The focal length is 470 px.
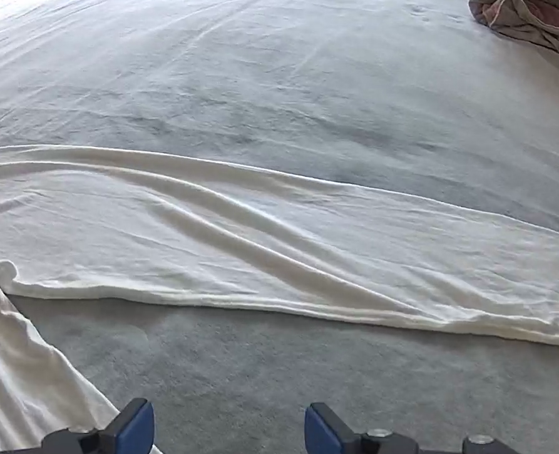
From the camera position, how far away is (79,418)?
0.204 metres

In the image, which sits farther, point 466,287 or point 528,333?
point 466,287

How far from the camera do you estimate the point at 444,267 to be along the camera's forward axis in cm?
30.4

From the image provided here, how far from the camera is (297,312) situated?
26.8 centimetres

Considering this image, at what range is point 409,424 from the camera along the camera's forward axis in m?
0.213

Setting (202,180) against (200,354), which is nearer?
(200,354)

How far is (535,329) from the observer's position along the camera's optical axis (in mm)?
261

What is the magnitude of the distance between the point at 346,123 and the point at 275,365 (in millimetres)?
279

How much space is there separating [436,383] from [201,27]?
63.9cm

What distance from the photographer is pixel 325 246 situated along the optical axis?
1.023ft

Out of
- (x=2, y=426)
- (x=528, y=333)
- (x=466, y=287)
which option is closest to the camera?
(x=2, y=426)

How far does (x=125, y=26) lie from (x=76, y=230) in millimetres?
549

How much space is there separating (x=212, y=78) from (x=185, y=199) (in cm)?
23.1

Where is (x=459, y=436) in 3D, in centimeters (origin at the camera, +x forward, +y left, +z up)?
(20.8, -9.5, -10.2)

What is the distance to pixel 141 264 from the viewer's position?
295 mm

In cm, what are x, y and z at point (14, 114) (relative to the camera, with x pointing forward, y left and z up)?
(48.0, 30.8, 14.5)

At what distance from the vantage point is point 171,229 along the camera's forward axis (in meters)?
0.324
